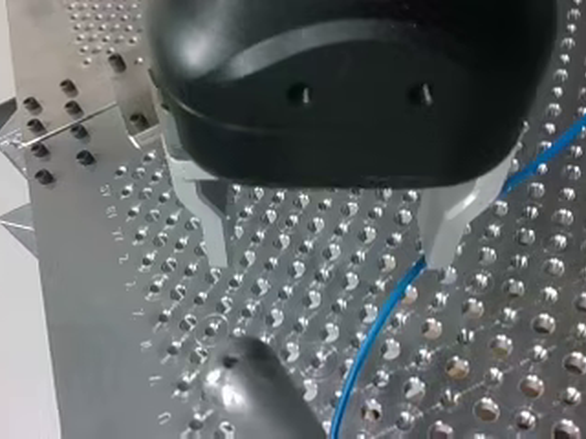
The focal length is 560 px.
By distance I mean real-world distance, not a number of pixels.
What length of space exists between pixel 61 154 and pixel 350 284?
0.753 ft

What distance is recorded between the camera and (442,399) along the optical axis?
221 millimetres

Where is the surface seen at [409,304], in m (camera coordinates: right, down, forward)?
(0.052, 0.038, 0.250)

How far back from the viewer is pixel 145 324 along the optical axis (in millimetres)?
279

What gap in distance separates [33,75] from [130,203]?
7.49 inches

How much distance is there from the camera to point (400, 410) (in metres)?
0.22

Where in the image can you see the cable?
[368, 337]

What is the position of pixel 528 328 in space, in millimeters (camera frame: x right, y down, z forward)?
(98, 45, 231)

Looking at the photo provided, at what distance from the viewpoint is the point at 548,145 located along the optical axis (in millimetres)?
286

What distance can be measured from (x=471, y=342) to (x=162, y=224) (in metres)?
0.18

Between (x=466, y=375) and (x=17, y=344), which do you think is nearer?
(x=466, y=375)

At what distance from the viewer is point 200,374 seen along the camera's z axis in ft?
0.84

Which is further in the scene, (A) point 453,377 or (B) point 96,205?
(B) point 96,205

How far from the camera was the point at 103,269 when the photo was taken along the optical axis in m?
0.31

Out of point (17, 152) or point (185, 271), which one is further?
point (17, 152)

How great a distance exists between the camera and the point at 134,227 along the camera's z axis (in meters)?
0.32

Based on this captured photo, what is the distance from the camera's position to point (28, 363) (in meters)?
0.32

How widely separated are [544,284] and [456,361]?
0.05 meters
